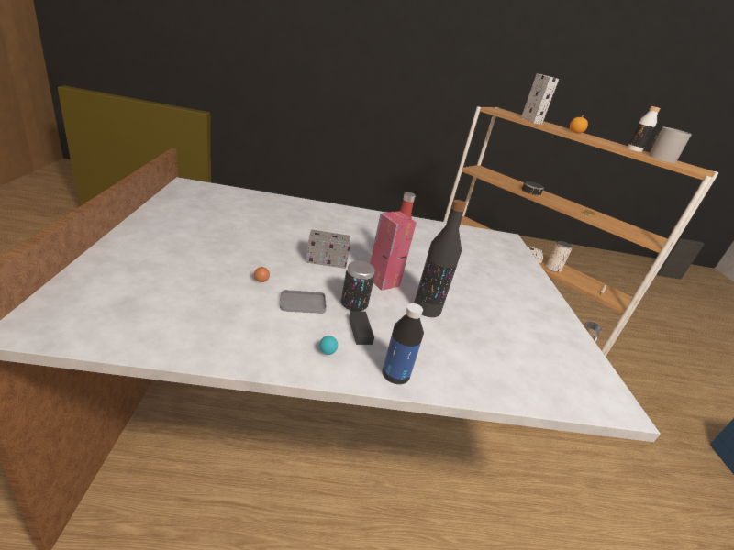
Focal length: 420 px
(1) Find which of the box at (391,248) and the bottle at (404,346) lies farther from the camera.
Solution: box
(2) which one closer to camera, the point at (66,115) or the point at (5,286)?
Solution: point at (5,286)
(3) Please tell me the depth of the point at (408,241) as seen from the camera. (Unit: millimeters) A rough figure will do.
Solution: 1108
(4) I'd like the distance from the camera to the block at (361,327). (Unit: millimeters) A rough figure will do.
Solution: 961
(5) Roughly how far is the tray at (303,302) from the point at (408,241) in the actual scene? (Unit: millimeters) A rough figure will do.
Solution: 315
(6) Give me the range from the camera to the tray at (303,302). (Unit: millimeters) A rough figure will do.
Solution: 1038
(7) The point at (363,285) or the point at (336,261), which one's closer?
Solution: point at (363,285)
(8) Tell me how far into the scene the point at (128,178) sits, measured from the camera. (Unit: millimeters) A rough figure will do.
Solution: 1241
